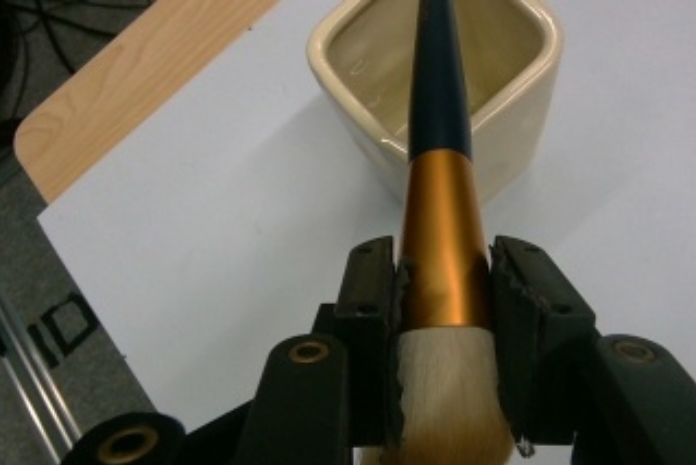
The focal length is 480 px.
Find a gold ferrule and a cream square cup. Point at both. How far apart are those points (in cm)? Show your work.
Gold ferrule: pixel (441, 249), depth ≈ 9.8 cm
Cream square cup: pixel (363, 40), depth ≈ 21.2 cm
Difference across the image ≈ 10.0 cm
Depth difference = 21.2 - 9.8 = 11.4 cm
Total distance = √(difference across the image² + depth difference²) = √(10.0² + 11.4²) = 15.2 cm
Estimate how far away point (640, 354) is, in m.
0.072
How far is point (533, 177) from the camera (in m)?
0.274
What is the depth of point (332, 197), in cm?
29.3
